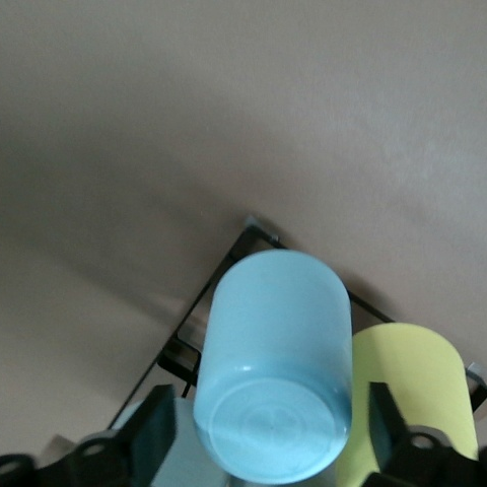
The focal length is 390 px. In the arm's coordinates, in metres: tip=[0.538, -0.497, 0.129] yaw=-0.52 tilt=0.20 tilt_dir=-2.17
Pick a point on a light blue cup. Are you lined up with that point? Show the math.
Light blue cup: at (272, 411)
Spot straight below the gripper: (272, 396)
Gap right in the picture ~ 0.001 m
Gap up in the picture ~ 0.005 m (measured in the arm's xy plane; from this camera angle, the point appears below the landing spot)
Picture right, in the arm's axes = (cos(yaw), sin(yaw)) = (cos(-0.52), sin(-0.52)) = (0.868, -0.497)
Picture up, in the arm's axes = (-sin(yaw), cos(yaw)) = (0.497, 0.868)
Move = gap right * picture right + gap up * picture up = 0.001 * (0.868, -0.497) + 0.005 * (0.497, 0.868) = (0.003, 0.004) m
Target = tip + move = (0.538, -0.497) + (0.003, 0.004) = (0.541, -0.493) m
Length of the move = sqrt(0.003**2 + 0.004**2) = 0.005 m
Lined up (within 0.02 m)? 0.005 < 0.02, so yes
